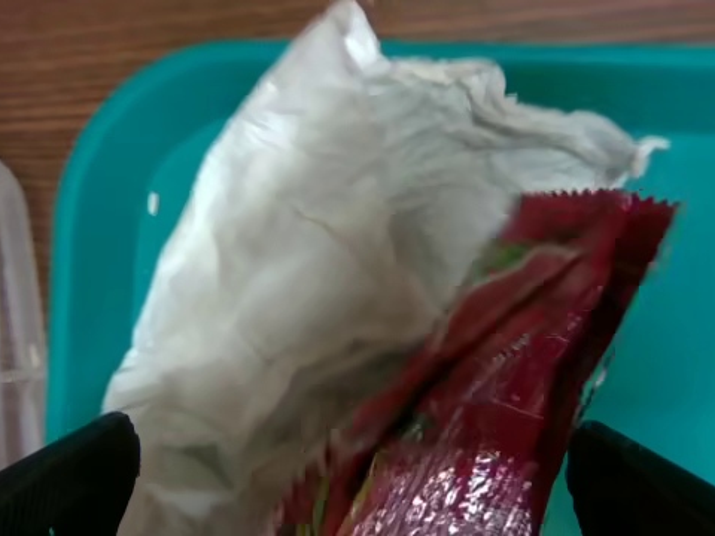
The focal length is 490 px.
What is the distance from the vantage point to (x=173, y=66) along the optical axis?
0.120 meters

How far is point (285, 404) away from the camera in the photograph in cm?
11.6

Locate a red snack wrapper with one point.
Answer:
(502, 389)

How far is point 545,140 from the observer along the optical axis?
0.104m

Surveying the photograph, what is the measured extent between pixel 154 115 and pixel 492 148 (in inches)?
3.43

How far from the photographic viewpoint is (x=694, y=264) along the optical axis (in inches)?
4.48

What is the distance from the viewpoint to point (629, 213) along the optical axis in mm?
78

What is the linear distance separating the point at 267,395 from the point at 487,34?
0.344 feet

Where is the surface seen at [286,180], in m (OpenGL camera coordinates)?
(-0.017, 0.020, -0.113)

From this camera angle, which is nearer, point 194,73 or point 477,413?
point 477,413

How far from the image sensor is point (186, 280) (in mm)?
125

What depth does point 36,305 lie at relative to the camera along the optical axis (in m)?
0.146

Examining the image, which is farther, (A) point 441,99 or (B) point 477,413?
(A) point 441,99

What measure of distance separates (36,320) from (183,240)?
0.200ft

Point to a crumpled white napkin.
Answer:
[309, 255]

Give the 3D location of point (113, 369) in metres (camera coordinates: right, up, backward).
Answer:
(-0.070, -0.029, -0.138)

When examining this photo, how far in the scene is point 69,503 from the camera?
2.92 inches

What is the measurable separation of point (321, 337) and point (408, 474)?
0.039 meters
